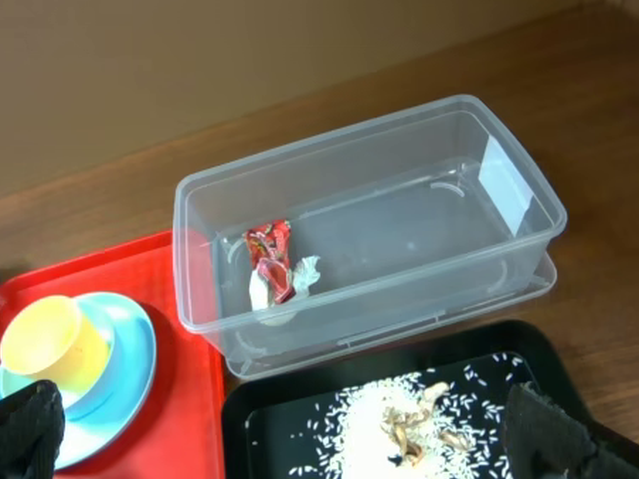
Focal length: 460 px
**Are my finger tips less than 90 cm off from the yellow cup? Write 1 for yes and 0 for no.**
1

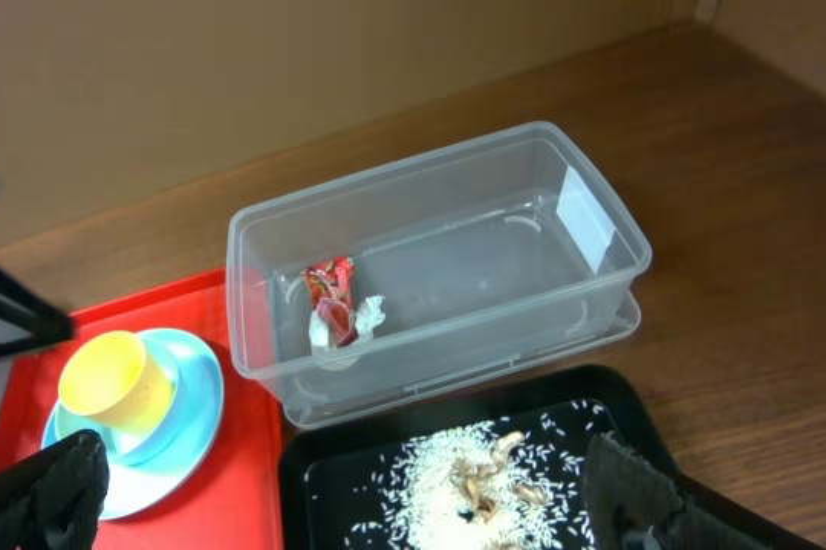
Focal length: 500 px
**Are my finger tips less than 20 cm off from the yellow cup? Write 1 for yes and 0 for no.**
0

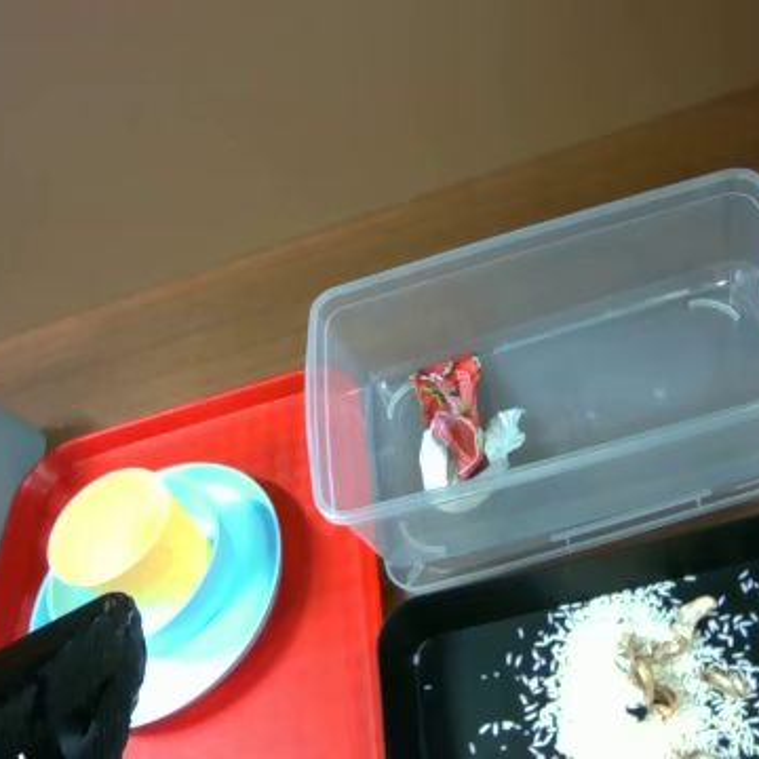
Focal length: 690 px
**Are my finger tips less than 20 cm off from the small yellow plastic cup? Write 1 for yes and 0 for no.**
0

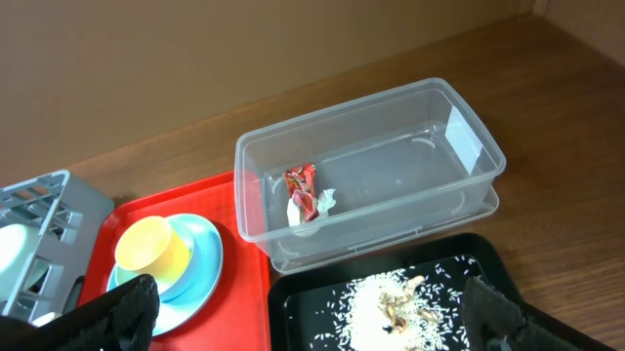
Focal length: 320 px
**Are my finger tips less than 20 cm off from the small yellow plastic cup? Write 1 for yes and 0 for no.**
0

